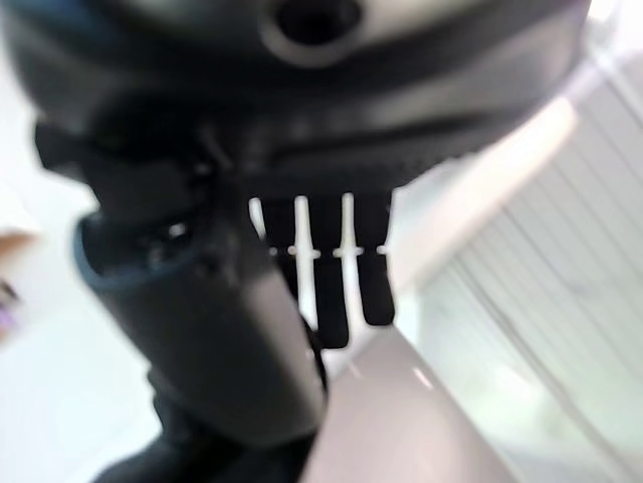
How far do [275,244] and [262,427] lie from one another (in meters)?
0.063

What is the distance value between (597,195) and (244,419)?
207.9 cm

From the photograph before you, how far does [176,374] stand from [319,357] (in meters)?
0.045

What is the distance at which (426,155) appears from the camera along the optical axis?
6.3cm

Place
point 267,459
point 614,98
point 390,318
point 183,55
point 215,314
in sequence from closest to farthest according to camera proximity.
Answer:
point 183,55, point 215,314, point 267,459, point 390,318, point 614,98

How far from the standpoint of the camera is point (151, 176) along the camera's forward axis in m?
0.055

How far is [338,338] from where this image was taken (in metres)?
0.131

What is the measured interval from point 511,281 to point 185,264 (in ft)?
7.679

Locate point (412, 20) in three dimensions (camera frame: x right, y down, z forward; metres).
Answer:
(0.013, -0.033, 0.044)

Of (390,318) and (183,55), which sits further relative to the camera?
(390,318)

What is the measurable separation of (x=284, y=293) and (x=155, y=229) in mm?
32

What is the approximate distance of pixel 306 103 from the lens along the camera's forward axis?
51mm

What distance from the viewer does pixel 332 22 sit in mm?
43

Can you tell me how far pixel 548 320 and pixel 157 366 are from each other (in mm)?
2434

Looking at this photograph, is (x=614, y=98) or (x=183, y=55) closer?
(x=183, y=55)

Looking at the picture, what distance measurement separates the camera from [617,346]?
68.49 inches

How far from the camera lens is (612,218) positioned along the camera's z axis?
5.073 ft

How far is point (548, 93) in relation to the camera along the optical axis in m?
0.054

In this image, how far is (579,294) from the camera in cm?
177.7

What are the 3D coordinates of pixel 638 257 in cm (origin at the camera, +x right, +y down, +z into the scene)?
(162.2, 3.4, 153.0)

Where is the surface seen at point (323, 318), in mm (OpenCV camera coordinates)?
(1, 29, 131)

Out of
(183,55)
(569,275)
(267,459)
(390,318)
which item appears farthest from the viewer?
(569,275)
